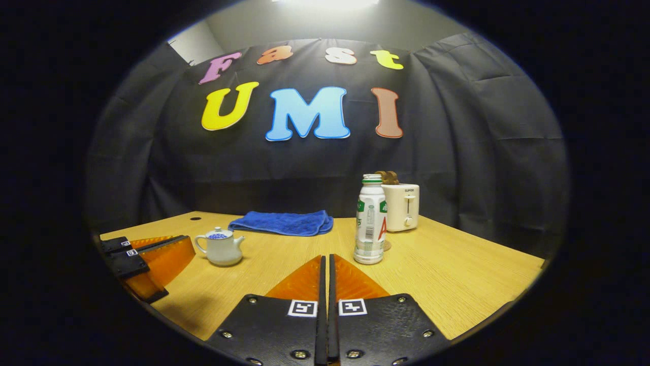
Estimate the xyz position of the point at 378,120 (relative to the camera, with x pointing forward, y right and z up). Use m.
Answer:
(0.658, 0.238, 0.347)

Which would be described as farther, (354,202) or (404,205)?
(354,202)

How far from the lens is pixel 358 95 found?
642 millimetres

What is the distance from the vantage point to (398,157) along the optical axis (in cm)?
68.1

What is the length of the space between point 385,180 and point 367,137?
0.248m

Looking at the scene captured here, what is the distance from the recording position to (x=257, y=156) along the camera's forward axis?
0.618 m

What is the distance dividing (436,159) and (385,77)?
573mm

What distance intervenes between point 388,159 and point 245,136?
641mm

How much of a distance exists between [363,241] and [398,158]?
0.541 m

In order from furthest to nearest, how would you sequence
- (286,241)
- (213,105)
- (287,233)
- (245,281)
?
(213,105) > (287,233) > (286,241) > (245,281)

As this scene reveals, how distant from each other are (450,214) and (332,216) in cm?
57.3

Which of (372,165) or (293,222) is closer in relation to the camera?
(293,222)

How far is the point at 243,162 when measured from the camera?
2.027ft

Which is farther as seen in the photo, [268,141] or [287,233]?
[268,141]

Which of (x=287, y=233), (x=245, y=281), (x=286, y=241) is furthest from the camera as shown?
(x=287, y=233)

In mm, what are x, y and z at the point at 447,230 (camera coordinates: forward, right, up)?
(433, 421, -171)

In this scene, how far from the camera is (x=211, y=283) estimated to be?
6.98 inches

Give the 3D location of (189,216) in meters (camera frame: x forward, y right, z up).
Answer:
(0.553, -0.655, -0.159)

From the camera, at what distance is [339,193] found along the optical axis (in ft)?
2.160

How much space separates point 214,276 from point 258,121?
0.658m

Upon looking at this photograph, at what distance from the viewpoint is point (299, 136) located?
0.618 meters

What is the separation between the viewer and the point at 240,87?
0.592 metres

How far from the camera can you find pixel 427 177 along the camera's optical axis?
0.671 meters
